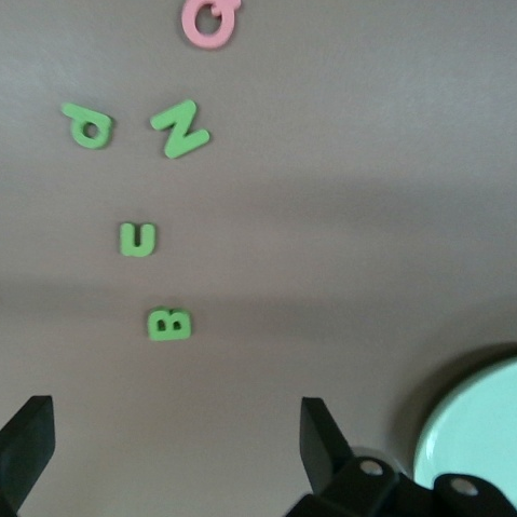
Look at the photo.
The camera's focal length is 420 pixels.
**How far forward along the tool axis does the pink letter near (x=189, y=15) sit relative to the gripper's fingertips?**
11.3 cm ahead.

